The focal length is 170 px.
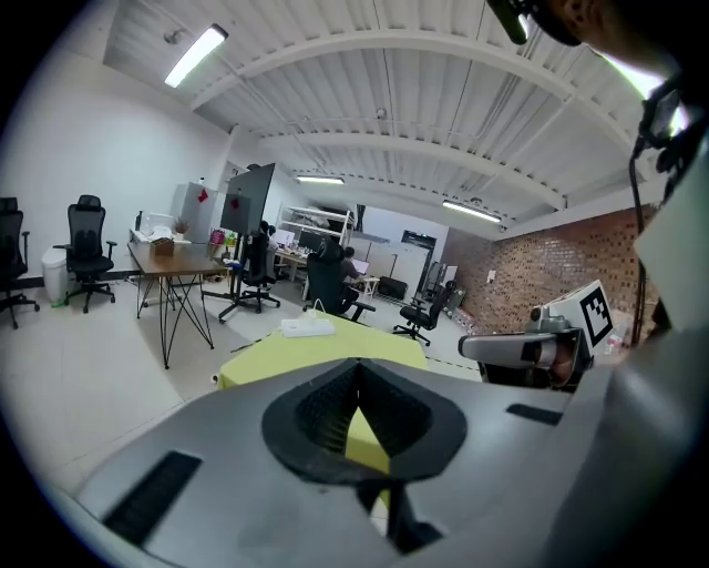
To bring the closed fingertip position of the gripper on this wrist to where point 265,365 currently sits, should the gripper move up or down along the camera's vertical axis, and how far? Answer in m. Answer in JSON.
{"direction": "down", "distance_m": 0.192}

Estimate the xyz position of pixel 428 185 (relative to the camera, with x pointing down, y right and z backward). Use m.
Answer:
(-1.894, 1.504, -3.088)

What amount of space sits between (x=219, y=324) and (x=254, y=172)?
1.650 m

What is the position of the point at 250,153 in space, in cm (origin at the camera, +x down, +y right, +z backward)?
(-237.6, -203.1, -248.3)

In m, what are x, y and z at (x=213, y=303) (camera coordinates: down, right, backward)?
(0.353, -1.868, -1.786)

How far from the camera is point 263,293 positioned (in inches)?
92.97

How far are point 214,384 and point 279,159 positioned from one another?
4.425m

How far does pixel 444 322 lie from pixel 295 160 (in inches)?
214.23

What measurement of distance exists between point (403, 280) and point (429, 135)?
12.334ft

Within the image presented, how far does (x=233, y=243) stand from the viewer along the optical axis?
2423mm

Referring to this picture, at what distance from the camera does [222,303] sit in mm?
1872

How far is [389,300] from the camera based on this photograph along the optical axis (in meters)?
4.609

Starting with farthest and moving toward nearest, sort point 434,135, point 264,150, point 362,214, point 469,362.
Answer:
point 362,214, point 264,150, point 469,362, point 434,135

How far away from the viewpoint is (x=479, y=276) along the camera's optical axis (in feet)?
12.877

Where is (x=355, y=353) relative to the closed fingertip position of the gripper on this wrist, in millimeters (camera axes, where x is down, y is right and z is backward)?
(230, -12, -474)

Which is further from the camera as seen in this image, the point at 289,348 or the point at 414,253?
the point at 414,253

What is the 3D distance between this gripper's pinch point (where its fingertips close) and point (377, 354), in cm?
56.6

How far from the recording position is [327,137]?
219.5cm

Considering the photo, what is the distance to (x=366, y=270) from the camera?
2.845 metres

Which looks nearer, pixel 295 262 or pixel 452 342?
pixel 452 342

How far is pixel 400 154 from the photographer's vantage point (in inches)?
93.11

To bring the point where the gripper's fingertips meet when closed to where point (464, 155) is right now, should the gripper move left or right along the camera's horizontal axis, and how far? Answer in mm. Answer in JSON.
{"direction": "right", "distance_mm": 1476}

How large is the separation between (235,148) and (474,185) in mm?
4317

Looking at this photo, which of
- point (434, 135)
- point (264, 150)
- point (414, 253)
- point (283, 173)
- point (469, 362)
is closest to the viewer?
point (434, 135)

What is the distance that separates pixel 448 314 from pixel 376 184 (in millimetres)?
4190

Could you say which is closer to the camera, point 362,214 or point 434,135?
point 434,135

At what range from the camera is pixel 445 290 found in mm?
2335
